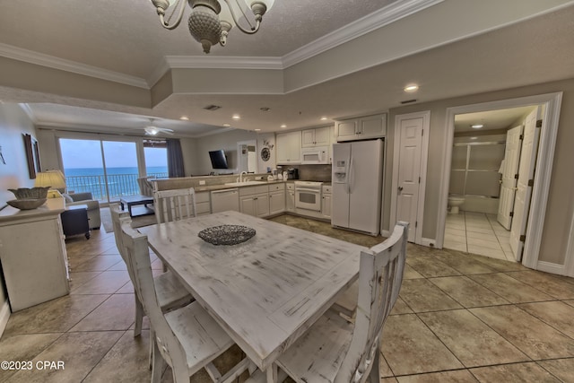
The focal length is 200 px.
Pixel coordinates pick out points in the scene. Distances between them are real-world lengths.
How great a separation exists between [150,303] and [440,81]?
2950mm

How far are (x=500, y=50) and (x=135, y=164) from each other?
8.78 metres

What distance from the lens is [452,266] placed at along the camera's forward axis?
8.27 feet

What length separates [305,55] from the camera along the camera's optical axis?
208 centimetres

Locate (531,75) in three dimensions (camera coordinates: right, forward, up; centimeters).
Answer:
(242, 202, 115)

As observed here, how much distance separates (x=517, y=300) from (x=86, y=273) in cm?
462

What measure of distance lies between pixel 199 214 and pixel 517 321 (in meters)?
3.97

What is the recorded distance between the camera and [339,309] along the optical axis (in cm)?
121

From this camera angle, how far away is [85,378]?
1259 millimetres

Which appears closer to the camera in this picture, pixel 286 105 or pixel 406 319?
pixel 406 319

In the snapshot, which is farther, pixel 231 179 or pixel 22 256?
pixel 231 179

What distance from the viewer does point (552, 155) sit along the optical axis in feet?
7.44

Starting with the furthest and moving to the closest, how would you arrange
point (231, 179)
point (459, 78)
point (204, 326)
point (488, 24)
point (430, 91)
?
point (231, 179) → point (430, 91) → point (459, 78) → point (488, 24) → point (204, 326)

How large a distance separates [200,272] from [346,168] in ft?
10.5

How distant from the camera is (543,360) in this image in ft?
4.44

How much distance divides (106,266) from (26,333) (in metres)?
1.09

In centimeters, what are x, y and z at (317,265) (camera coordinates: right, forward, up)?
(18, 118, -43)

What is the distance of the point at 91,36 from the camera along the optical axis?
178 cm

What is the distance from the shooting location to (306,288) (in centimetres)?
97

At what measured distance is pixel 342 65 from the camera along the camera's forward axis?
1908 mm

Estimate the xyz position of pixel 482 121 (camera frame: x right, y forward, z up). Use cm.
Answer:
(381, 399, 137)

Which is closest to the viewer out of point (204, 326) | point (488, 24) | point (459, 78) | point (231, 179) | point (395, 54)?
point (204, 326)

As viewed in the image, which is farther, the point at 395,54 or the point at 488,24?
the point at 395,54
